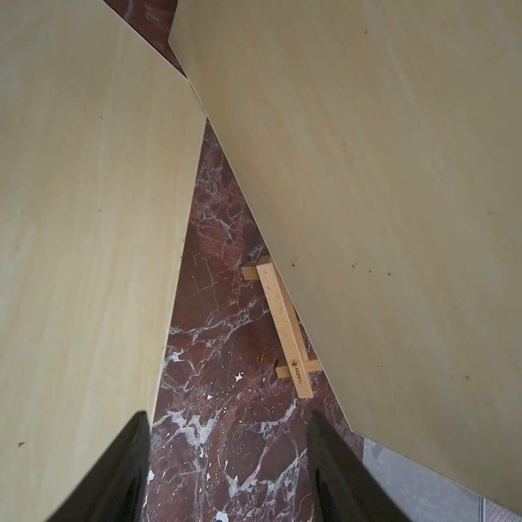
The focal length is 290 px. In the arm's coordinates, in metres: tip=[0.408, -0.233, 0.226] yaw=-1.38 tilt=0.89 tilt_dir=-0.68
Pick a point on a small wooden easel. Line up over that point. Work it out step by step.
Small wooden easel: pixel (284, 325)
Going straight down, the gripper lands at: (81, 347)
Offset right in the image ≈ 0.241 m
Offset up in the image ≈ -0.012 m (measured in the arm's xy plane; from this camera angle, the point appears above the landing spot)
Image right, in the arm's axes = (cos(yaw), sin(yaw)) = (cos(-1.38), sin(-1.38)) = (0.190, -0.982)
Image up, in the arm's axes = (-sin(yaw), cos(yaw)) = (0.982, 0.190)
Move = offset right × image right + offset up × image up = 0.241 × (0.190, -0.982) + (-0.012) × (0.982, 0.190) = (0.034, -0.239) m
New position = tip + move = (0.408, -0.233) + (0.034, -0.239) = (0.442, -0.472) m
Distance to move = √(0.034² + (-0.239)²) = 0.241 m
Lined up already (within 0.02 m)? 0.241 ≥ 0.02, so no
